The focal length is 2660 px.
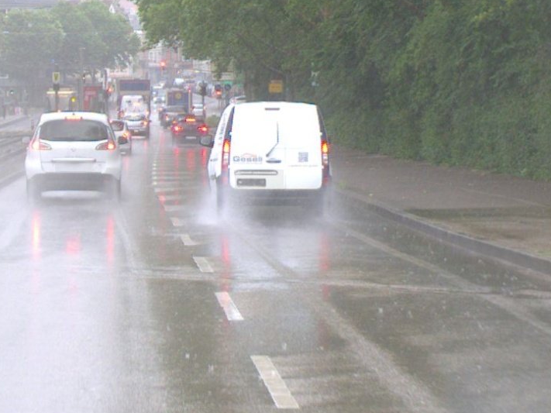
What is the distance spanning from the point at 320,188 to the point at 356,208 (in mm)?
950

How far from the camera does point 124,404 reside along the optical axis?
14064 mm

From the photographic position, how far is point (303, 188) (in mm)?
39639

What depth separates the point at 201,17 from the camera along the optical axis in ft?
127

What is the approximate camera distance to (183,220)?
3888 centimetres

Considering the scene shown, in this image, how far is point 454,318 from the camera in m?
38.9

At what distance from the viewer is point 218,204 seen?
3895 centimetres

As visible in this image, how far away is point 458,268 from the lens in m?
38.8

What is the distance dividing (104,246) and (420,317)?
10864mm

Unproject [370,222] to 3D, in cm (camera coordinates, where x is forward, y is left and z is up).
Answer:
(3891, -139, -23)

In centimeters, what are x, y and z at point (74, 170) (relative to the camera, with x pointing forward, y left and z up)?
(4830, 367, 65)

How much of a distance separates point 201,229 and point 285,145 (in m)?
1.93

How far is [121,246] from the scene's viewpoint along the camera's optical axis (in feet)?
159

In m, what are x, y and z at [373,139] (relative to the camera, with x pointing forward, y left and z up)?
(38.97, -1.43, 0.97)

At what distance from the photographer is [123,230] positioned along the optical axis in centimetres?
4834
